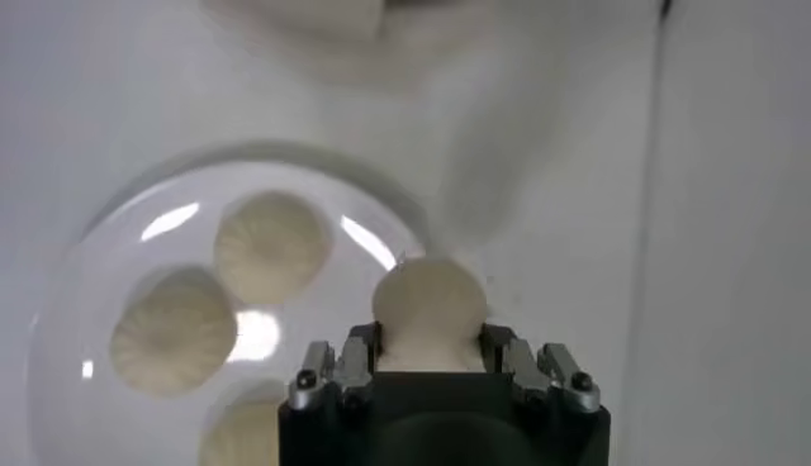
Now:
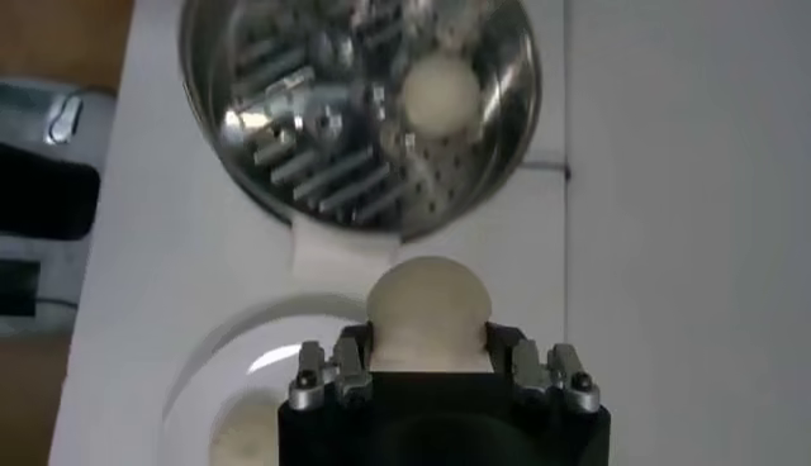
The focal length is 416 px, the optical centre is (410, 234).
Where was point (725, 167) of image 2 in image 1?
out of view
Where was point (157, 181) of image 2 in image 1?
out of view
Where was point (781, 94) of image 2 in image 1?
out of view
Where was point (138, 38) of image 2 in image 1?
out of view
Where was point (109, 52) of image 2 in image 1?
out of view
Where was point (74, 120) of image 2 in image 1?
out of view
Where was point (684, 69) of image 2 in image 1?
out of view
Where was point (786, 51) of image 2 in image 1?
out of view
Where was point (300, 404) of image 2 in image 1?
on the gripper
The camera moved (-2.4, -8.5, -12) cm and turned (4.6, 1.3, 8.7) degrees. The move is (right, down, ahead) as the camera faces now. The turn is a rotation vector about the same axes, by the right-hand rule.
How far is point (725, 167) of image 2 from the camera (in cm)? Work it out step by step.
Match in image 1: out of view, so can't triangulate
Depth by eye ≈ 62.9 cm
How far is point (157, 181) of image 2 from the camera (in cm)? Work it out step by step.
Match in image 1: out of view, so can't triangulate
Depth by eye ≈ 50.0 cm
